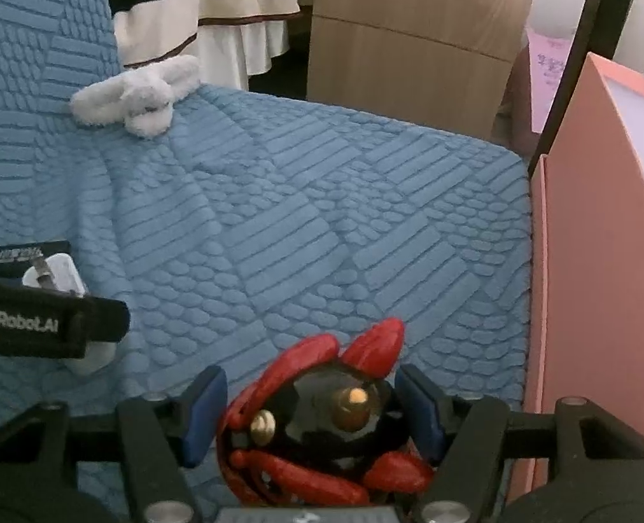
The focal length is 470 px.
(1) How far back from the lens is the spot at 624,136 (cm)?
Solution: The depth is 17.2 cm.
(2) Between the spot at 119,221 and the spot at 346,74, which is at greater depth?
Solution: The spot at 346,74 is the more distant one.
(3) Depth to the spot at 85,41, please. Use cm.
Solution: About 32.8 cm.
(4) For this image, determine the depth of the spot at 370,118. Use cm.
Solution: 35.8 cm from the camera.
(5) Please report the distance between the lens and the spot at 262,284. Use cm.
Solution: The spot at 262,284 sits about 25.1 cm away.
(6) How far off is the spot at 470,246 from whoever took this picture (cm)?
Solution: Roughly 27.8 cm.
